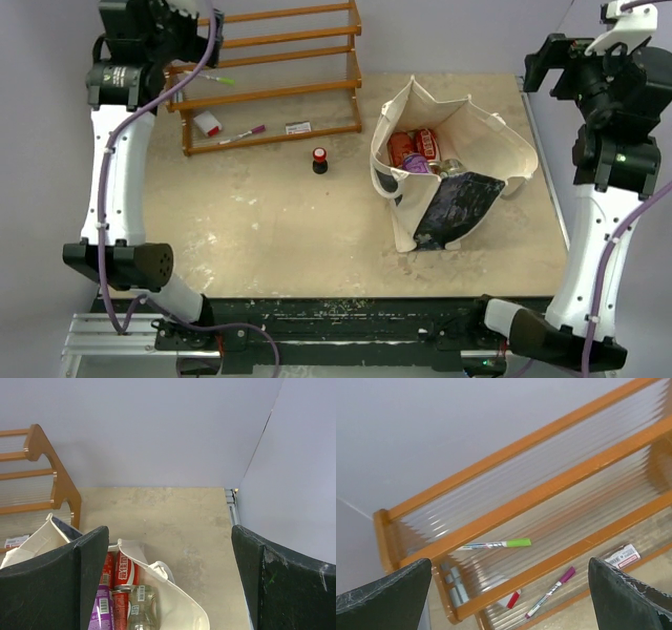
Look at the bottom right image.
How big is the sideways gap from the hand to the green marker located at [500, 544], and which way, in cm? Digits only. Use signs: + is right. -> -3.1
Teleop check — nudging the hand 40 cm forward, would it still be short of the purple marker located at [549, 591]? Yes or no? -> no
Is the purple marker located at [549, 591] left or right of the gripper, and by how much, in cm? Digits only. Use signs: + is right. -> +6.3
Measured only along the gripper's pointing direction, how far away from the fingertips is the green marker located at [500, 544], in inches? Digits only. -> 7.6
